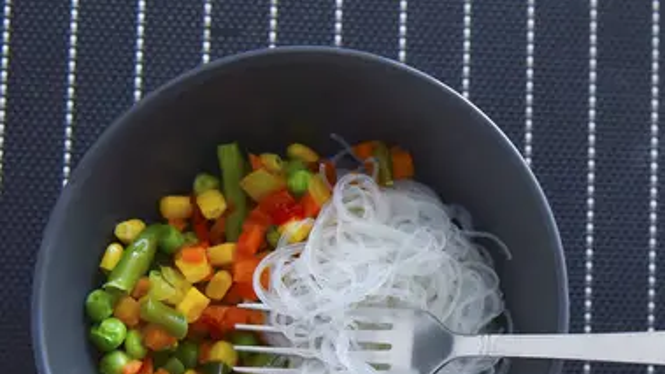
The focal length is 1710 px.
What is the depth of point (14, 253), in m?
0.56
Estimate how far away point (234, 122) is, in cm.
54.1
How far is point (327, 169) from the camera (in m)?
0.55
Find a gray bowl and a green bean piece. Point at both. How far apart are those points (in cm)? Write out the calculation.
Gray bowl: at (276, 122), depth: about 54.5 cm
Green bean piece: at (232, 187), depth: about 54.7 cm
Gap in the image plane: about 2.5 cm
Depth gap = 54.7 - 54.5 = 0.2 cm
Straight-line distance = sqrt(gap in the image plane^2 + depth gap^2) = sqrt(2.5^2 + 0.2^2) = 2.5 cm
